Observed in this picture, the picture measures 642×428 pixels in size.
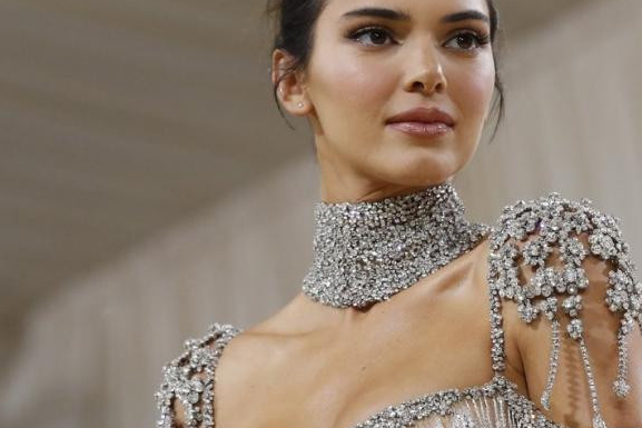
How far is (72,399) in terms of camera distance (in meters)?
22.0

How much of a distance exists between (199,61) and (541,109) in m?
1.58

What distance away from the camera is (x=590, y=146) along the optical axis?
1671 cm

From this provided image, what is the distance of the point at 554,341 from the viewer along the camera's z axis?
3769mm

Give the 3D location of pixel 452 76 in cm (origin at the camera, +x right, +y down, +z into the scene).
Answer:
(14, -15, 412)

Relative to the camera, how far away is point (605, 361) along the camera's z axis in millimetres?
3747

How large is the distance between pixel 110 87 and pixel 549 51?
2029mm

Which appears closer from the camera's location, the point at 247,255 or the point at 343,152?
the point at 343,152

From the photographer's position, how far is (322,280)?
4.40 metres

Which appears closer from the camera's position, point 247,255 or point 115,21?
point 115,21

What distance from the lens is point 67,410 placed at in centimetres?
2199

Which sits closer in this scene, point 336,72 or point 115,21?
point 336,72

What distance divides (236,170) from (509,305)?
15.7 m

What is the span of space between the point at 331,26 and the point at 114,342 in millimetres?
17472

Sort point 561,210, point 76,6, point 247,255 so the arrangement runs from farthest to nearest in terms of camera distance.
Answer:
1. point 247,255
2. point 76,6
3. point 561,210

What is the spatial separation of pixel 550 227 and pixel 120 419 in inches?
688

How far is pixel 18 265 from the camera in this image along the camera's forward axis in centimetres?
2155

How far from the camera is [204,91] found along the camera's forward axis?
1771cm

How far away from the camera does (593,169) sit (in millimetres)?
16665

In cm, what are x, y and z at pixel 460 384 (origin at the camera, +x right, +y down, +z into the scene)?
(14, 18, 389)

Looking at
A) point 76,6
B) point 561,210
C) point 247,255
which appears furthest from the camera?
point 247,255

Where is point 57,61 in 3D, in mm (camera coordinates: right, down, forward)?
(-1178, -681, 16782)

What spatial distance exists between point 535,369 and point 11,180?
1537 cm
